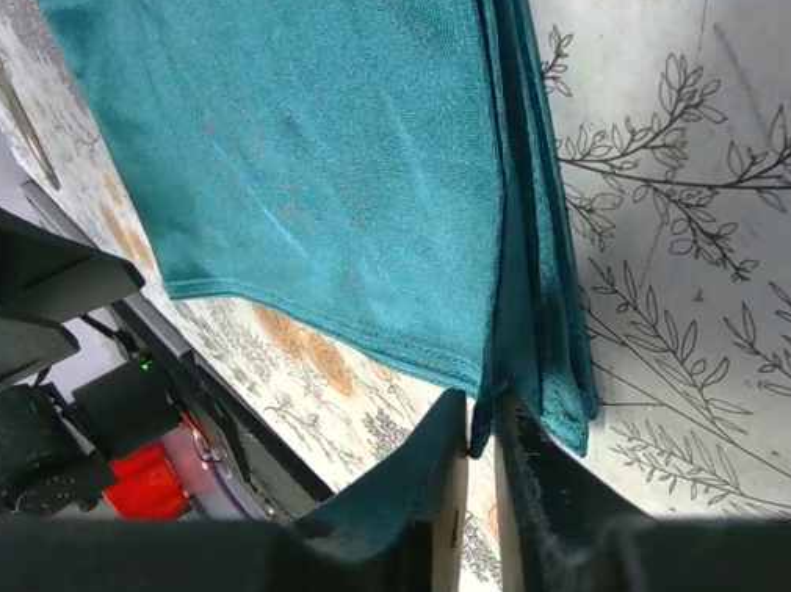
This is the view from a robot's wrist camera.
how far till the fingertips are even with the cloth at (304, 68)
70 mm

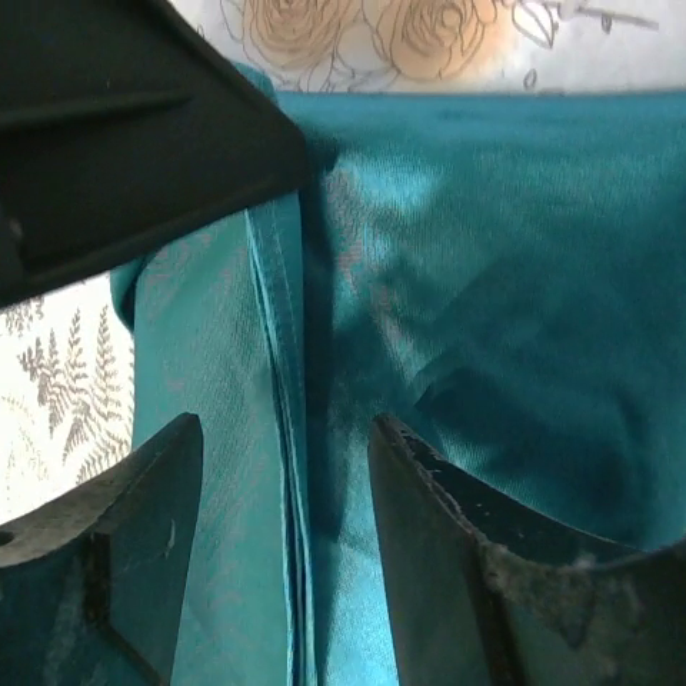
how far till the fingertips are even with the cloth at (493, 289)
10 mm

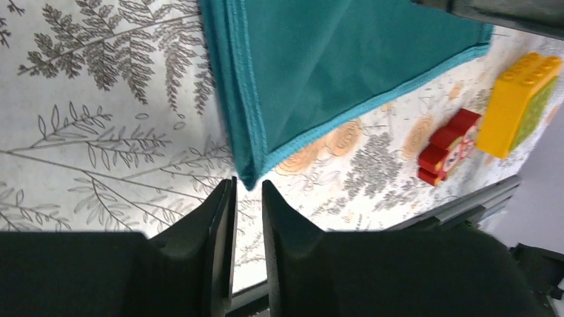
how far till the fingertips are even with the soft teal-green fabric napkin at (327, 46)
61 mm

